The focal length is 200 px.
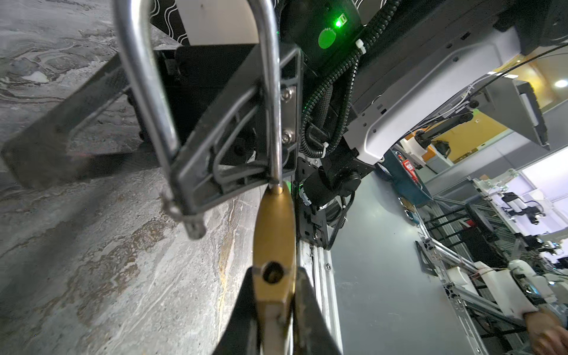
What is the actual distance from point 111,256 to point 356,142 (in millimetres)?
318

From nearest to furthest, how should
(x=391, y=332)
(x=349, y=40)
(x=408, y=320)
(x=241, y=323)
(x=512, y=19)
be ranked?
(x=241, y=323), (x=349, y=40), (x=512, y=19), (x=391, y=332), (x=408, y=320)

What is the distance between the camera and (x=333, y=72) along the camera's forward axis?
17.0 centimetres

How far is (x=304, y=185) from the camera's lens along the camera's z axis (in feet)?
1.309

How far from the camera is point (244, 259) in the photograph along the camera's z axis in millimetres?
271

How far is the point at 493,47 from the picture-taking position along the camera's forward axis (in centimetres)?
20.4

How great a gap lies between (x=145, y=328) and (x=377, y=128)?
334 millimetres

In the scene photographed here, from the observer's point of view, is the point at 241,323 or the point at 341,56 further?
the point at 341,56

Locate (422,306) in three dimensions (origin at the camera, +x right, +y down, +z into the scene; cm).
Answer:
(31.4, 28.9, 43.6)

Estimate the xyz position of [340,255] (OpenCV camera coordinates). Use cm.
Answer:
(11.7, 16.1, 38.0)

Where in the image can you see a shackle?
(142, 76)

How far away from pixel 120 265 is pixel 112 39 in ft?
1.247

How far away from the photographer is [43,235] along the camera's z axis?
0.178 meters

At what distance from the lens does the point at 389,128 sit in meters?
0.271

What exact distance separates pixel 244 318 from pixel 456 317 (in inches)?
27.15

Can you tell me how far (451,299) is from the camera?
523 mm

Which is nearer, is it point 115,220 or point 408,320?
point 115,220

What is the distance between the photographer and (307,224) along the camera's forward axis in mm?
362
